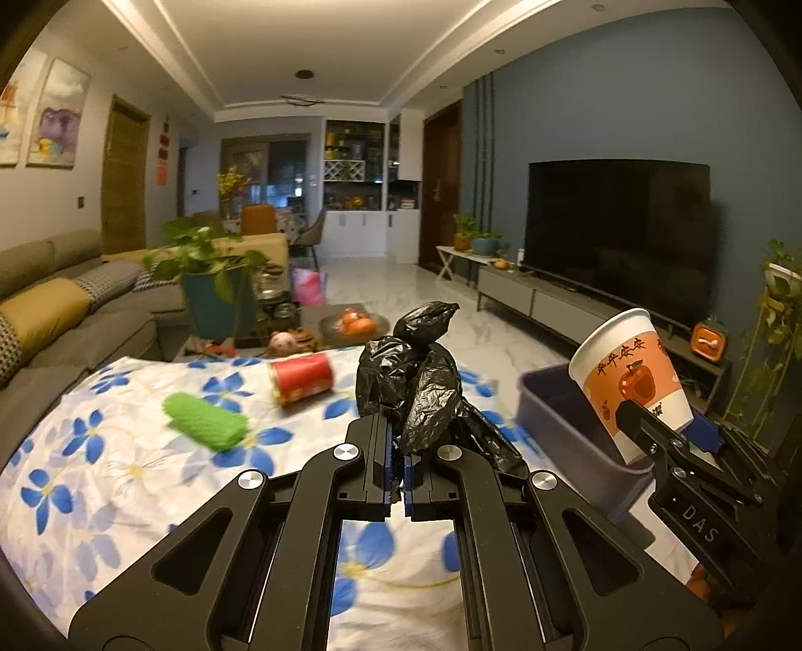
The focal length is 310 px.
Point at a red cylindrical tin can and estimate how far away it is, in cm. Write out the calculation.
Pixel: (302, 377)
Opposite edges: (297, 355), (308, 399)
Span in pixels = sqrt((308 - 297)^2 + (399 - 355)^2) = 45 px
Real span: about 6.0 cm
Distance from the camera = focal length * real span / span in pixels = 310 * 6.0 / 45 = 41.3 cm
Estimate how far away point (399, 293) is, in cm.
300.9
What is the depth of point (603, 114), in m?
1.318
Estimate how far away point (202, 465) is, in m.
0.249
